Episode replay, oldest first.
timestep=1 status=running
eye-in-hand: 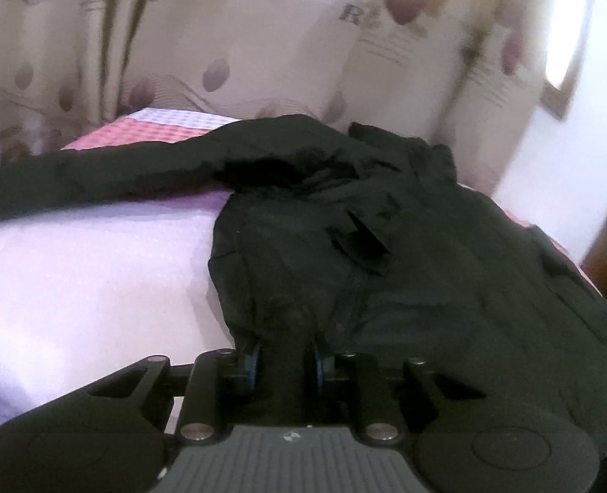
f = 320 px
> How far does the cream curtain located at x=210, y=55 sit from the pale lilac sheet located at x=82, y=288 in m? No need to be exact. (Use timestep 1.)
0.56 m
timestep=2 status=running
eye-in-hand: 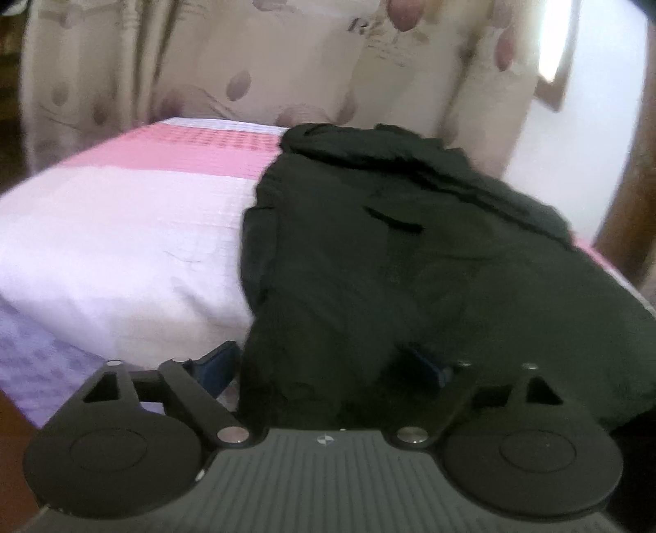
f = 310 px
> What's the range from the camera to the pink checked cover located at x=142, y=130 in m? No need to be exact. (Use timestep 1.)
0.46 m
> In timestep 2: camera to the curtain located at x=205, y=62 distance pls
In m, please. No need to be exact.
0.53 m
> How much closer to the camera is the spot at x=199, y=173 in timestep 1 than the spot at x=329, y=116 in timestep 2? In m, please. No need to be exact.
0.35 m
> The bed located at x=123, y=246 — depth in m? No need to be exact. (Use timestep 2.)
0.16 m
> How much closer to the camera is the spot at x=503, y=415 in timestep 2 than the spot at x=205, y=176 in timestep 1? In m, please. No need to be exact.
0.24 m
